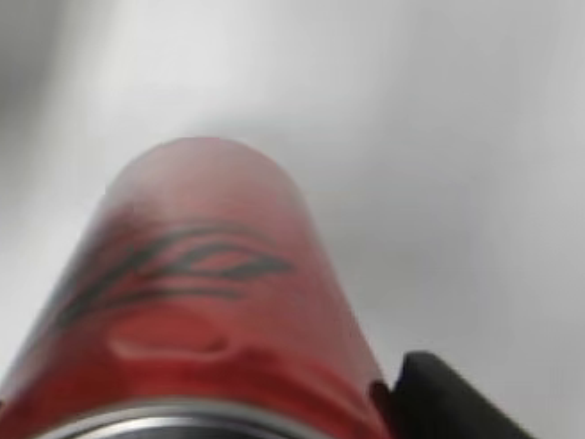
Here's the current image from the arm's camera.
Estimate the distance between the camera and the spot at pixel (75,125). Give it in m. Roughly is fine. Format: JSON -> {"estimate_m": 0.27}
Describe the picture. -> A red can with dark markings is seen close up against a blurry, pale grey-white background, with a black object at the bottom edge.
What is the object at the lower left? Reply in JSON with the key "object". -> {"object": "red can"}
Which is closest to the camera between the spot at pixel (77,430) and the spot at pixel (305,56)? Format: JSON -> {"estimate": "spot at pixel (77,430)"}
What's farther from the viewpoint: the can @ (191,336) or the spot at pixel (204,77)? Format: JSON -> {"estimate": "spot at pixel (204,77)"}
How far is the spot at pixel (75,125) from the spot at pixel (77,430)? Give it in m. Roughly is fine. Format: JSON -> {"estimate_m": 0.21}
